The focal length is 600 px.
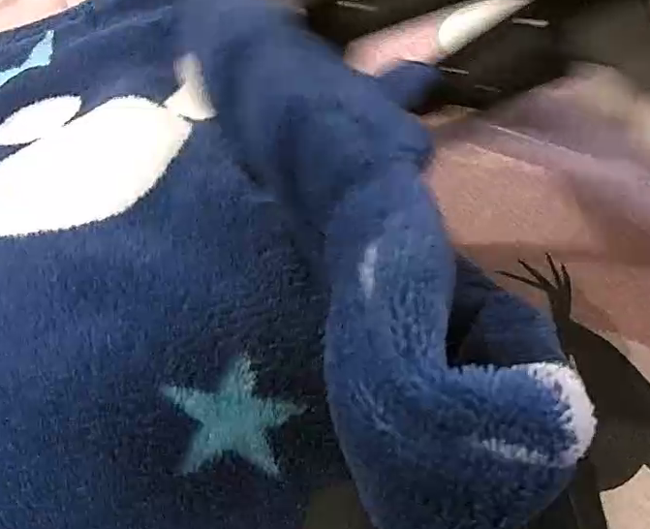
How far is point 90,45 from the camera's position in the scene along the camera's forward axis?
21.3 cm

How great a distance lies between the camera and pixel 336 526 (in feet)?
0.282

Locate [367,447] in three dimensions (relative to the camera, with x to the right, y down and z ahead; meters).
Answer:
(0.005, 0.025, 0.079)

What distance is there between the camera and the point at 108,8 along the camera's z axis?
0.234 m

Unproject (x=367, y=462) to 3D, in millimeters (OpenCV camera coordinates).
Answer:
(5, 27, 79)

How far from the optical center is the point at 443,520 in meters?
0.076

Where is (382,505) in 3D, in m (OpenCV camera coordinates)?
(0.007, 0.034, 0.079)

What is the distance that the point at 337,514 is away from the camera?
8.9 centimetres

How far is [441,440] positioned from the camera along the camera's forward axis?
74mm

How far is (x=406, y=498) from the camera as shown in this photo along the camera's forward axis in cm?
7.7

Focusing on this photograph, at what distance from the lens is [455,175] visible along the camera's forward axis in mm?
196

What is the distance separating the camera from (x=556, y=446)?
7.1 centimetres
